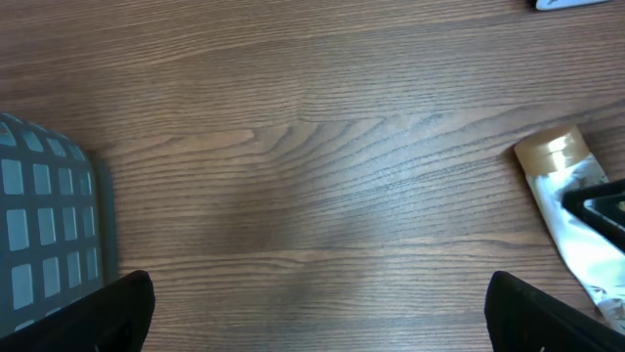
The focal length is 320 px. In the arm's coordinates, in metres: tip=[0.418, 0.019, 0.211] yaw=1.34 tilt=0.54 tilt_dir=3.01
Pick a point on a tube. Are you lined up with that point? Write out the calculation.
Tube: at (562, 169)
Where the gripper would land: (326, 230)
Error right in the picture ≈ 0.205 m
Error up in the picture ≈ 0.056 m
Picture right, in the arm's axes = (cos(yaw), sin(yaw)) = (cos(1.34), sin(1.34)) = (0.229, 0.973)
Picture up, in the arm's axes = (-sin(yaw), cos(yaw)) = (-0.973, 0.229)
Move = error right · picture right + error up · picture up = 0.205 · (0.229, 0.973) + 0.056 · (-0.973, 0.229) = (-0.008, 0.212) m
New position = tip + move = (0.418, 0.019) + (-0.008, 0.212) = (0.410, 0.231) m
Distance to move = √((-0.008)² + 0.212²) = 0.212 m
Lined up (within 0.02 m)? 0.212 ≥ 0.02, so no
